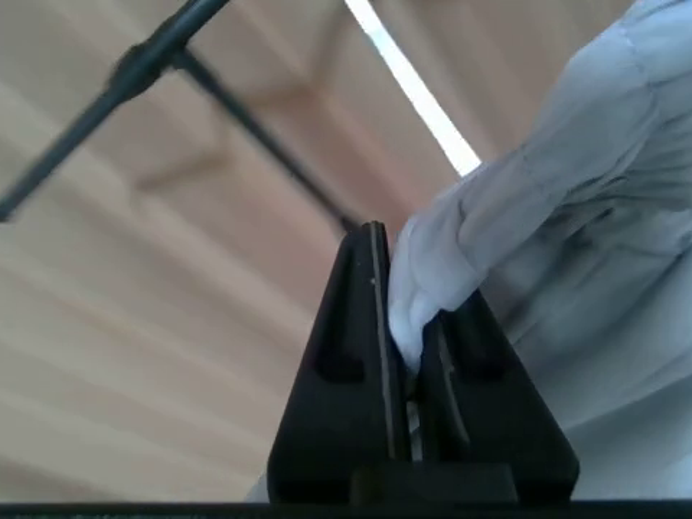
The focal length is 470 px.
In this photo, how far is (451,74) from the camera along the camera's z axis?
0.60 meters

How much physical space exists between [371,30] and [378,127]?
0.12m

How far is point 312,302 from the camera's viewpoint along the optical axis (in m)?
0.83

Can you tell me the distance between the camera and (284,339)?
88.1cm

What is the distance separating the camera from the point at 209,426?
104.9 centimetres

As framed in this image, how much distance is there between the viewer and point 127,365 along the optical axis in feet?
2.87

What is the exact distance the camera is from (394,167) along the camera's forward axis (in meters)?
0.67

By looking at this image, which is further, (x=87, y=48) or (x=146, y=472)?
(x=146, y=472)

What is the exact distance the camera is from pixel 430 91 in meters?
0.61

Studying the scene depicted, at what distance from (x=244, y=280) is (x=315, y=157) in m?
0.24

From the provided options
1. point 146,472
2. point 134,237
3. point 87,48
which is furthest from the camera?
point 146,472

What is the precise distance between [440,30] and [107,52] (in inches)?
15.16

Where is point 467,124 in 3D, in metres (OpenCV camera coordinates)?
(0.170, -0.188, 0.650)

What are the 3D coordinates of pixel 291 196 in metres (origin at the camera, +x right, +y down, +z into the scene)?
(-0.078, -0.092, 0.691)

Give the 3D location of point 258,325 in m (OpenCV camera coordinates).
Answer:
(-0.155, 0.117, 0.845)

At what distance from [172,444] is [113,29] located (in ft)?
2.92

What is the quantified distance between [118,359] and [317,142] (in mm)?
548

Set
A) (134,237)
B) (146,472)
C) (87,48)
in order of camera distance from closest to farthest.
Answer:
(87,48) < (134,237) < (146,472)

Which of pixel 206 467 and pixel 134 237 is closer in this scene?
pixel 134 237

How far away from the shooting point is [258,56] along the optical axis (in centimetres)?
55.7

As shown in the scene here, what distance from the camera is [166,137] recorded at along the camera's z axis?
1.977 ft

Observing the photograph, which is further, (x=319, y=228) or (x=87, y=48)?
(x=319, y=228)

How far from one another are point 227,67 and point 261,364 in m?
0.57
